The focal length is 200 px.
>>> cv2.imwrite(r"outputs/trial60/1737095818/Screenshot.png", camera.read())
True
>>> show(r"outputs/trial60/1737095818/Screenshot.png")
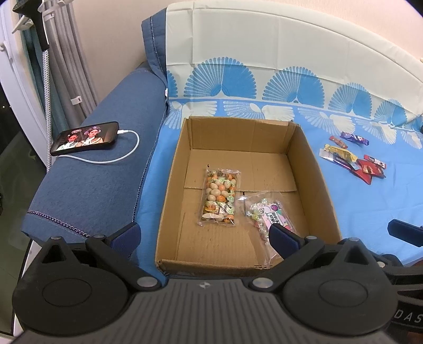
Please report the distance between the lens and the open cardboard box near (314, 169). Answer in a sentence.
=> The camera is separated from the open cardboard box near (314, 169) by 13.9 in.
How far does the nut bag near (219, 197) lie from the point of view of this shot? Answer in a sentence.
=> Along the camera's viewing axis, the nut bag near (219, 197) is 15.5 in out.
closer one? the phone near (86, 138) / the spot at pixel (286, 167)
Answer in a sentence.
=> For the phone near (86, 138) versus the spot at pixel (286, 167), closer to the camera is the phone near (86, 138).
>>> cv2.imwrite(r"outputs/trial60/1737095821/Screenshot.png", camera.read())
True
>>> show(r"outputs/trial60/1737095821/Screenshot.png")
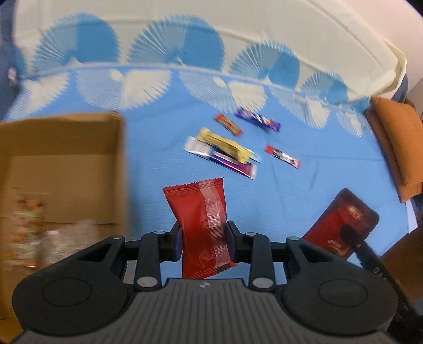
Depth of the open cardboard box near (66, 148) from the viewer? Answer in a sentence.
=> From the viewpoint of this photo, the open cardboard box near (66, 148) is 11.3 in away.
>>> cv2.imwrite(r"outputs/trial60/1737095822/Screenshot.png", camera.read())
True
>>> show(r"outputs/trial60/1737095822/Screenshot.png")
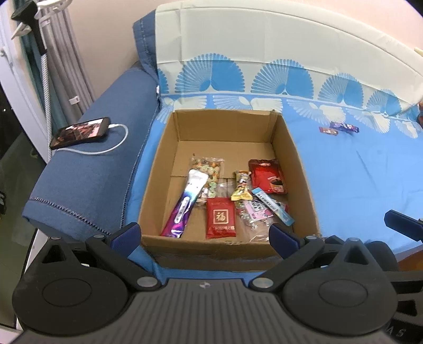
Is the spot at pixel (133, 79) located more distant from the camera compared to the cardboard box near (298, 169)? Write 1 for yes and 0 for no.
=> 1
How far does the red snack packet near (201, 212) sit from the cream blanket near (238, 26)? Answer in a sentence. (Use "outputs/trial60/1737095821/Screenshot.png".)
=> distance from the cream blanket near (238, 26) to the red snack packet near (201, 212) is roughly 21.1 in
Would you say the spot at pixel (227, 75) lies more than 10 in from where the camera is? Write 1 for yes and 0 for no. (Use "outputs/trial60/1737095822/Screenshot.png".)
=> 1
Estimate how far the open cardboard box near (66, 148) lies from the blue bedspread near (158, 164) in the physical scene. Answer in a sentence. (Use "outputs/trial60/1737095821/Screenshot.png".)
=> Taking depth into account, the blue bedspread near (158, 164) and the open cardboard box near (66, 148) are 7.3 in apart.
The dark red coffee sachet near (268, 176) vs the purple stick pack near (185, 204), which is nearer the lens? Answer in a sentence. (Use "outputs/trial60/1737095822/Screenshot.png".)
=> Of the dark red coffee sachet near (268, 176) and the purple stick pack near (185, 204), the camera is closer to the purple stick pack.
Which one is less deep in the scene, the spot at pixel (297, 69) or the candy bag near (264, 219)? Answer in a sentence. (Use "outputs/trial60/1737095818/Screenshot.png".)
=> Of the spot at pixel (297, 69) and the candy bag near (264, 219), the shallower in depth is the candy bag near (264, 219).
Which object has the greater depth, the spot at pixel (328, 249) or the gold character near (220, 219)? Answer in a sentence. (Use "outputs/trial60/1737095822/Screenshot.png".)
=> Comparing how far the spot at pixel (328, 249) and the gold character near (220, 219) are from the camera, the farther is the gold character near (220, 219).
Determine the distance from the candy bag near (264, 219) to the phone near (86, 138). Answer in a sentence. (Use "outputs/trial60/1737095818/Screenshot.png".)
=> The straight-line distance between the candy bag near (264, 219) and the phone near (86, 138) is 15.6 in.
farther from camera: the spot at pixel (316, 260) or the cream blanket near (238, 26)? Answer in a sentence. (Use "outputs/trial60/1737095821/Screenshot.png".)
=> Depth comparison of the spot at pixel (316, 260) and the cream blanket near (238, 26): the farther is the cream blanket near (238, 26).
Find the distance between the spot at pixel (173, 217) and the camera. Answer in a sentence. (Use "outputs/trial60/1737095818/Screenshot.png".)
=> The z-distance from the camera to the spot at pixel (173, 217) is 13.2 in.
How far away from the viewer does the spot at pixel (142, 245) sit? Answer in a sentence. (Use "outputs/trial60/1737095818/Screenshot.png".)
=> Relative to the camera, the spot at pixel (142, 245) sits at a depth of 14.6 in.
